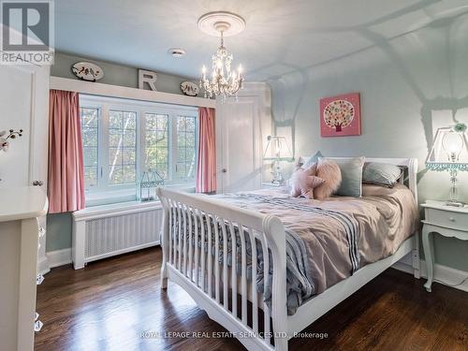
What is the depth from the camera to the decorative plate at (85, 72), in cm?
295.1
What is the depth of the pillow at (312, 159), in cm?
325.6
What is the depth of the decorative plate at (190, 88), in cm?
382.9
